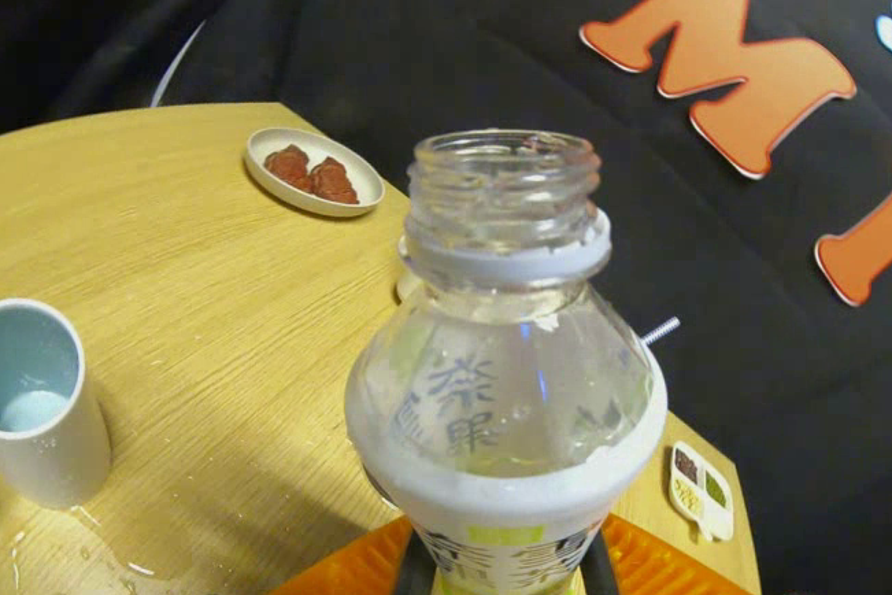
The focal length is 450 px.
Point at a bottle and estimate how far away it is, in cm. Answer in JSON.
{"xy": [507, 402], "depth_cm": 7.3}
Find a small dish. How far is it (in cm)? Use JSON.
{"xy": [270, 139], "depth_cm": 51.0}
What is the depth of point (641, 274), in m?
0.654
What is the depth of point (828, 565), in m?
0.663
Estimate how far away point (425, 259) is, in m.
0.069
